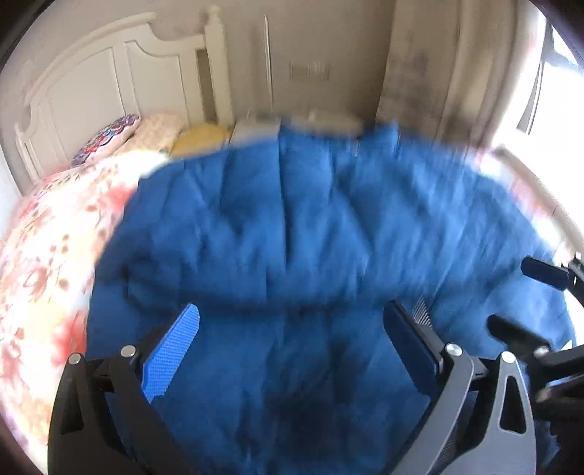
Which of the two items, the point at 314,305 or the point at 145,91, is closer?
the point at 314,305

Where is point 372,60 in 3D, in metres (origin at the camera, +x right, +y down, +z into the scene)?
(0.368, -0.820, 0.737)

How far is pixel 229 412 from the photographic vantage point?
108 millimetres

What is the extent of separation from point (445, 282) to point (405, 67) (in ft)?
2.628

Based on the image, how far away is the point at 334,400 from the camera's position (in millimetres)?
112

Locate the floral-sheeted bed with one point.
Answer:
(47,255)

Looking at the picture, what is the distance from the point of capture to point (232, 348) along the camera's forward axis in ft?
0.461

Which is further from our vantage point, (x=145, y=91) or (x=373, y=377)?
(x=145, y=91)

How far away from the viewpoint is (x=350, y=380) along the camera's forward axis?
0.391 feet

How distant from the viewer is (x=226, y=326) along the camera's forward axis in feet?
0.501

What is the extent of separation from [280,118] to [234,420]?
3.194ft

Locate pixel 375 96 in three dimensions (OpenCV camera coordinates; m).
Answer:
(0.403, -0.699, 0.881)

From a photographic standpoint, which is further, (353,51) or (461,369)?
(353,51)

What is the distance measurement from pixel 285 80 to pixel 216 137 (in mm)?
400

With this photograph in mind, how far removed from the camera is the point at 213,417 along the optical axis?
0.104 meters

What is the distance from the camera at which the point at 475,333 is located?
4.69 inches

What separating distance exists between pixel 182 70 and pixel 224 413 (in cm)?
107.4

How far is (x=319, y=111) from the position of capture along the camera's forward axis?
2.928 ft
